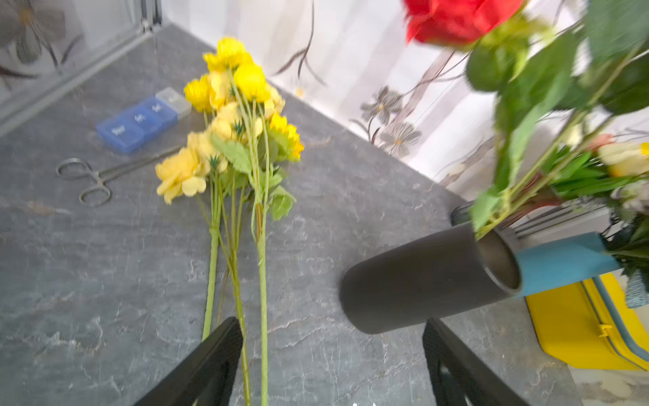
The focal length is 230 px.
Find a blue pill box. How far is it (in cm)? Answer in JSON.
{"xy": [138, 124], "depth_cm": 29.0}
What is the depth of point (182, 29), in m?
0.445
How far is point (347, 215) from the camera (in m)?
0.424
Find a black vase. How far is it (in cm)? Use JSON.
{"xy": [447, 274], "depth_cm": 21.1}
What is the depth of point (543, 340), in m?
0.541
